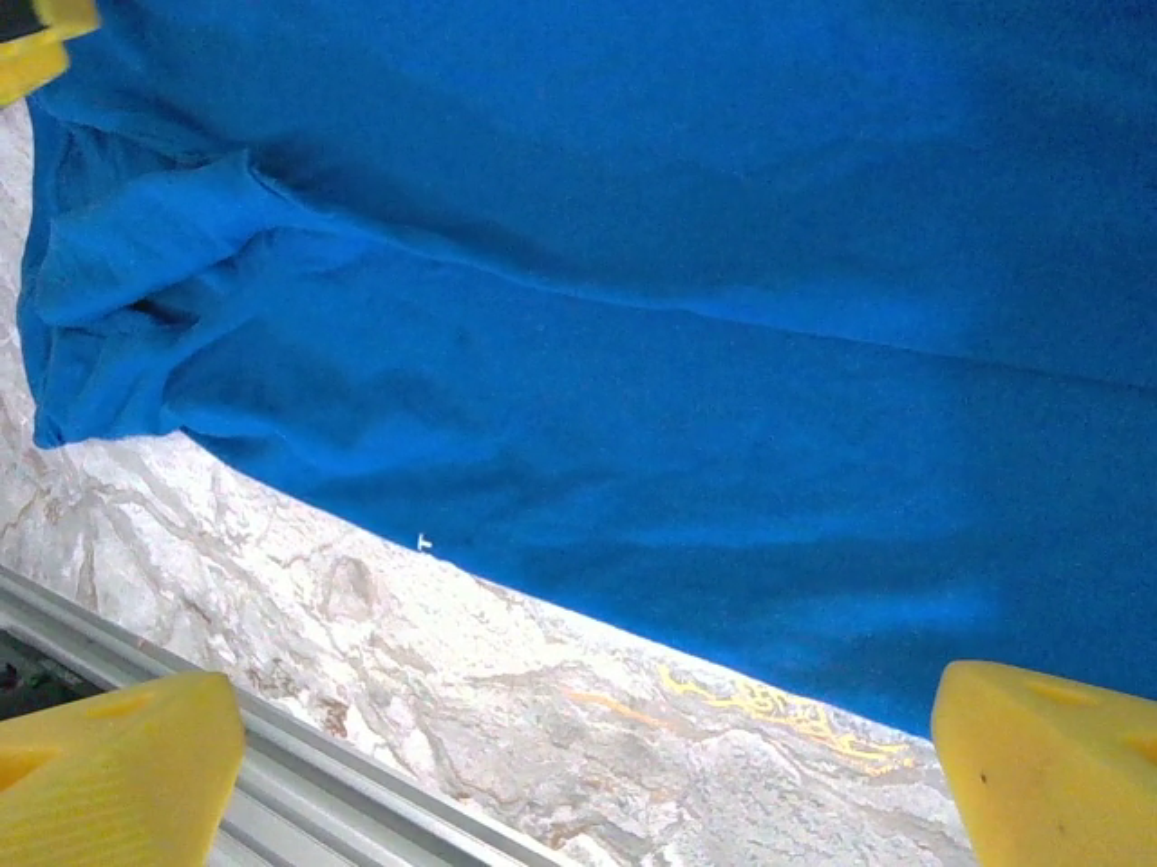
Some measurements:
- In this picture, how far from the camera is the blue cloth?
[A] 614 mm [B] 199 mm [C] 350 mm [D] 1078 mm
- [B]
